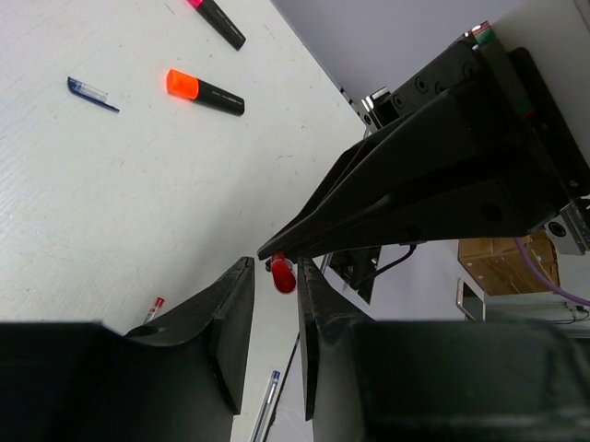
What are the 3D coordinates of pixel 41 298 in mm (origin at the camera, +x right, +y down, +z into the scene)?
(-202, 61, 294)

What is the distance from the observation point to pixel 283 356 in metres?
0.458

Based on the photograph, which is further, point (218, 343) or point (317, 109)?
point (317, 109)

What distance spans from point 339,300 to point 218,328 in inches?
1.29

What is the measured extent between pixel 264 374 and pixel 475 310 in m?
0.693

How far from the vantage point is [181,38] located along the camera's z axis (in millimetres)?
443

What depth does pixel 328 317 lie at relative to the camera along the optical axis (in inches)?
3.30

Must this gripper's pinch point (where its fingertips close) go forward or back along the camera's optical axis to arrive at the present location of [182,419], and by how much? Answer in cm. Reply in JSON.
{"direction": "back", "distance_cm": 8.4}

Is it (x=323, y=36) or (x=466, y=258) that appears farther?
(x=466, y=258)

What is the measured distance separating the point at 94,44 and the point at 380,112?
0.330m

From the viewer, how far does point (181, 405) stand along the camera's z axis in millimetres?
63

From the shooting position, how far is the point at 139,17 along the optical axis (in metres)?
0.409

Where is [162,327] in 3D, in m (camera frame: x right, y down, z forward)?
(-0.027, 0.022, 0.077)

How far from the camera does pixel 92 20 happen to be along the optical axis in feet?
1.212

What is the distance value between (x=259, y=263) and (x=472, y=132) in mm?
374

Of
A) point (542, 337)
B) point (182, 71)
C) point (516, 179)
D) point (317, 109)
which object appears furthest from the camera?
point (317, 109)

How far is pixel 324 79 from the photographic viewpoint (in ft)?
2.123

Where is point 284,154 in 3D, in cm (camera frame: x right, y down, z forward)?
(-0.6, -10.4, 53.4)

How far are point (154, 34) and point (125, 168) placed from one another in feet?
0.573

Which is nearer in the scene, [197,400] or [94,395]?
[94,395]

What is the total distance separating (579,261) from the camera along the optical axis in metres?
0.963

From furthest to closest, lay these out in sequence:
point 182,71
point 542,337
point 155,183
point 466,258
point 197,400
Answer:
point 466,258 → point 182,71 → point 155,183 → point 197,400 → point 542,337

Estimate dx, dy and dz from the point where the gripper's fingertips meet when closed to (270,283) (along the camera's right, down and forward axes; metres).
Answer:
(-0.017, 0.059, 0.317)

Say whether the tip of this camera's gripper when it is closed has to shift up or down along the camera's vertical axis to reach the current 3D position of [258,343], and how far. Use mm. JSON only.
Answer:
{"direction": "down", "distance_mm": 126}

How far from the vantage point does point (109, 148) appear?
1.168 ft

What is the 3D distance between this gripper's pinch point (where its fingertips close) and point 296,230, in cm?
2.5

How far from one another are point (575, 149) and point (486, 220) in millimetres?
31
